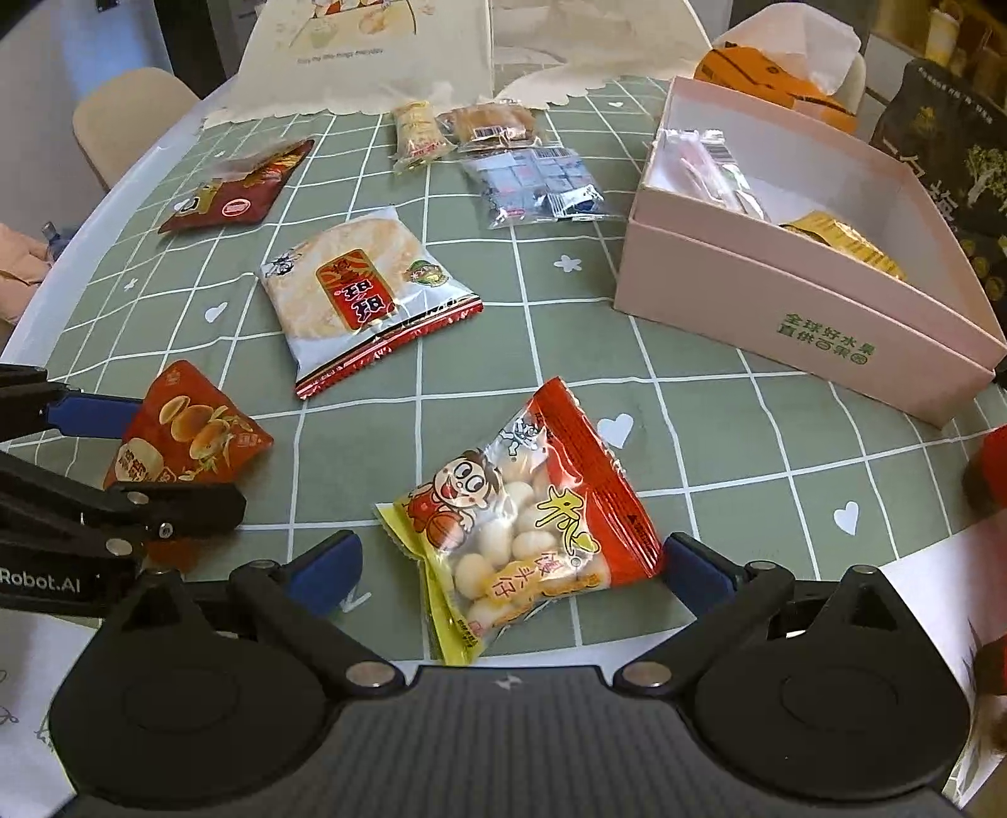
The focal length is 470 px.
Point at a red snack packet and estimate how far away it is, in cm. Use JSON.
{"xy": [533, 518], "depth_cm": 14.2}
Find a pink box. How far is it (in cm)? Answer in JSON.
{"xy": [739, 282], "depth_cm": 17.2}
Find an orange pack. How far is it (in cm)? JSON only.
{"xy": [742, 69], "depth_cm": 29.8}
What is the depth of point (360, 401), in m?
0.183
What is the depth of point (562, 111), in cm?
34.2
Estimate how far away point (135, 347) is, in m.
0.204
